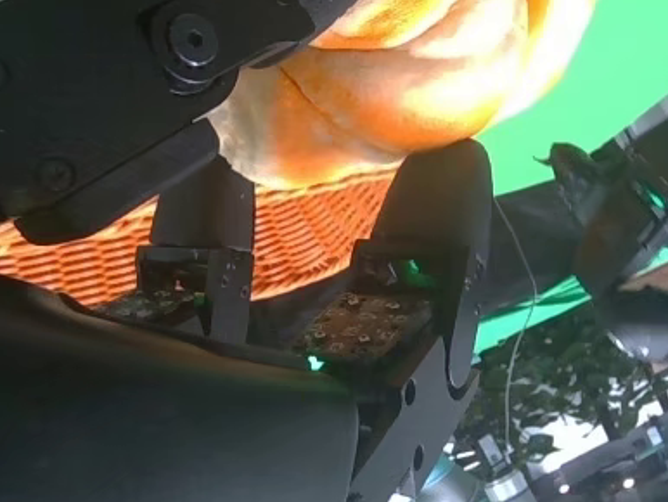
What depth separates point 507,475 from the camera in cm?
119.4

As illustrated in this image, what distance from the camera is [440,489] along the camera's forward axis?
4.920 ft

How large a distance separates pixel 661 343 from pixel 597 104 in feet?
1.463

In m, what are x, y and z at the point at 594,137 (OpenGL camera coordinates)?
(0.283, 0.123, -0.709)

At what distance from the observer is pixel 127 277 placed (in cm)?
40.0

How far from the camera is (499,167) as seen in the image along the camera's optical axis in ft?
2.215

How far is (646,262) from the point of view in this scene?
0.223 m

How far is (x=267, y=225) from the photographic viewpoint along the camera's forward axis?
449 mm

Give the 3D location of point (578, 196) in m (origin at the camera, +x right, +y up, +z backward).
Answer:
(0.088, 0.020, -0.237)

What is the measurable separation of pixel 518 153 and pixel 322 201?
296 mm

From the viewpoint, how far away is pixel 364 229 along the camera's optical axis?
0.434m

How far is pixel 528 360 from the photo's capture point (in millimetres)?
4482

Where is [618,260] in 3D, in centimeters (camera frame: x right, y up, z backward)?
(9.6, -0.3, -22.3)

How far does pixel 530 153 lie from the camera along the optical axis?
26.38 inches
